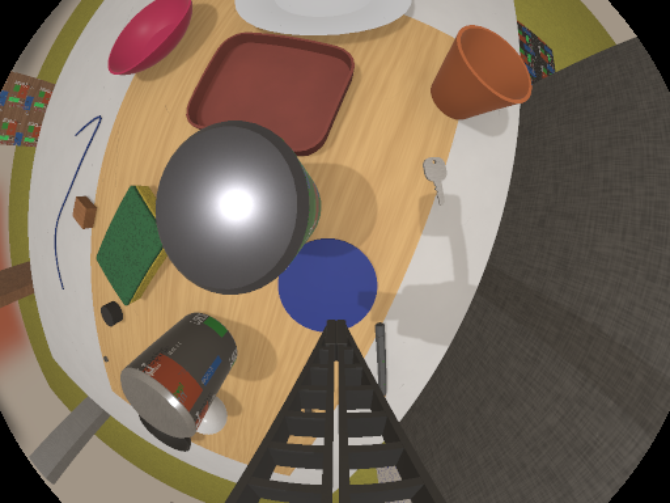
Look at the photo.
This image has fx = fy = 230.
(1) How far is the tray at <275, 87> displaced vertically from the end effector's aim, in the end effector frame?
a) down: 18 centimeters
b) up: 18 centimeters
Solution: b) up: 18 centimeters
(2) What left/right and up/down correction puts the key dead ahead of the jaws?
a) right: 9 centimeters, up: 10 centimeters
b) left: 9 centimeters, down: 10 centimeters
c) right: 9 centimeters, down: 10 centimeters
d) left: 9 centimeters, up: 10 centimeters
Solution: a) right: 9 centimeters, up: 10 centimeters
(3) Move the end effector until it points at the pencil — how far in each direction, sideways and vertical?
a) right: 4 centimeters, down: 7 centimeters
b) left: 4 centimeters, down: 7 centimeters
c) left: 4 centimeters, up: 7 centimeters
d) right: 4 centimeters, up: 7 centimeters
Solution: a) right: 4 centimeters, down: 7 centimeters
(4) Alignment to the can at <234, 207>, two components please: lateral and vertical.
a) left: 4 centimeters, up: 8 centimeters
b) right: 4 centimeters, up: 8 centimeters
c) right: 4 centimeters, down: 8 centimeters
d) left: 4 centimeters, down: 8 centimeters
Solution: a) left: 4 centimeters, up: 8 centimeters
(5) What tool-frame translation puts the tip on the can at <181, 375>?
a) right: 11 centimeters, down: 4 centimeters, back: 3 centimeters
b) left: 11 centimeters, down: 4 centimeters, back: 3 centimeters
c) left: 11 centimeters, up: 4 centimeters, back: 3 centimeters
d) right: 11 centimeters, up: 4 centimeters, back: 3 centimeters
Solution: b) left: 11 centimeters, down: 4 centimeters, back: 3 centimeters
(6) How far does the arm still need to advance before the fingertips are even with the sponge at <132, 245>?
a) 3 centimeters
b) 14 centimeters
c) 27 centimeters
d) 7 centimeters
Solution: a) 3 centimeters
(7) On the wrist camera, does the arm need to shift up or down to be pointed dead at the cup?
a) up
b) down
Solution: a) up
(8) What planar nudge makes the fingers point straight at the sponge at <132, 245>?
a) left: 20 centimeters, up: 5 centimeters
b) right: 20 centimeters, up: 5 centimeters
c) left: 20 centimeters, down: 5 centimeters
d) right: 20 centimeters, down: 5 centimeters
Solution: a) left: 20 centimeters, up: 5 centimeters
